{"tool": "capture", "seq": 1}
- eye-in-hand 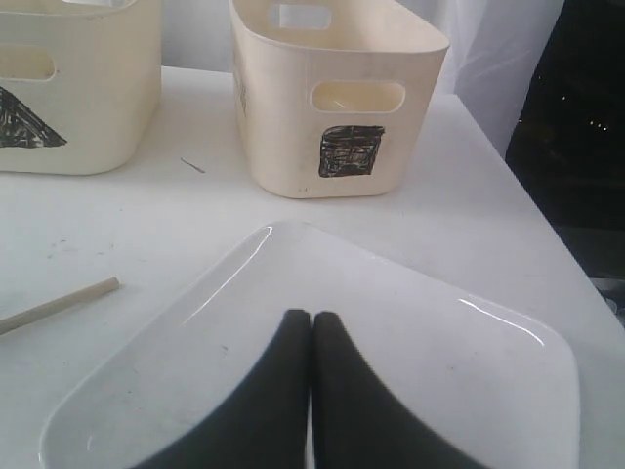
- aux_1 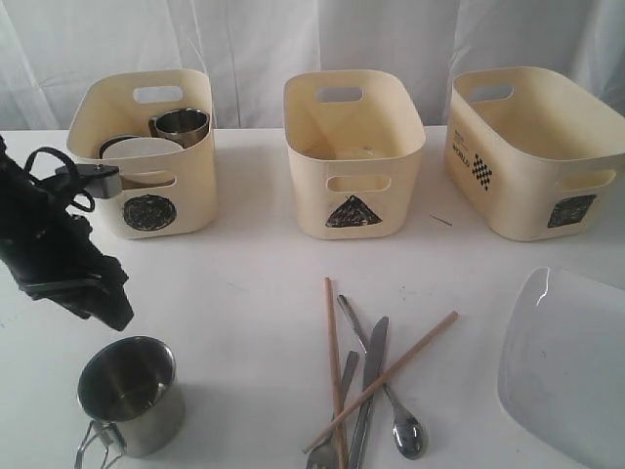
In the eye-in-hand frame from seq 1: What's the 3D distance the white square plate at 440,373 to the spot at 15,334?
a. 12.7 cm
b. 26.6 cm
b
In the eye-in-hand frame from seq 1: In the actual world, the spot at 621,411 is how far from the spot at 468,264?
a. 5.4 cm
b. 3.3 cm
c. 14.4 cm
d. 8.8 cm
c
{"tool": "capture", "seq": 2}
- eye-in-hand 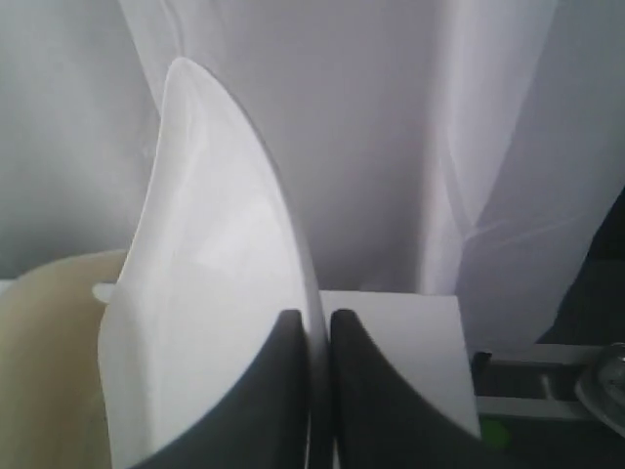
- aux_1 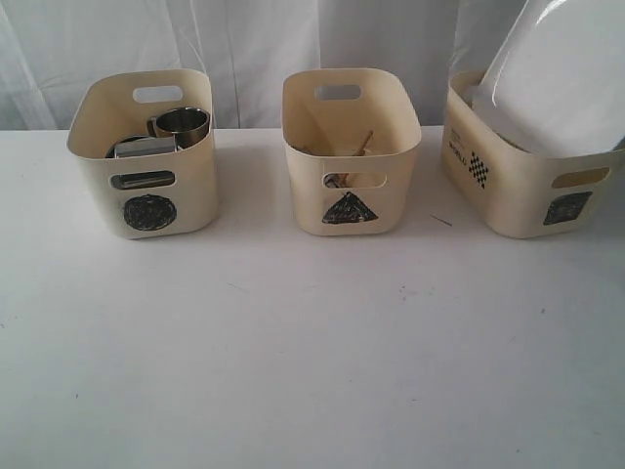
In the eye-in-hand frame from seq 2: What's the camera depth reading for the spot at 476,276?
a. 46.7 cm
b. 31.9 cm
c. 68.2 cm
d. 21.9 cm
a
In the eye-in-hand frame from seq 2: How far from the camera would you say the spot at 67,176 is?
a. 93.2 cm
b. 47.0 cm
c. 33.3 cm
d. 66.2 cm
b
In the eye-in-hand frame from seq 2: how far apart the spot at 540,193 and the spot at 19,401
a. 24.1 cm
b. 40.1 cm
b
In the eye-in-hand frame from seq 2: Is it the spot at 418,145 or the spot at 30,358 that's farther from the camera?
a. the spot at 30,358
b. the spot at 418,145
b
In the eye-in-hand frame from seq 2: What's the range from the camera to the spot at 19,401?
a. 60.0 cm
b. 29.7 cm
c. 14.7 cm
b
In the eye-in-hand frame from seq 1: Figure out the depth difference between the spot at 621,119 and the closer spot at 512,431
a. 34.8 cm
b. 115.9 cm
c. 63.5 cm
c
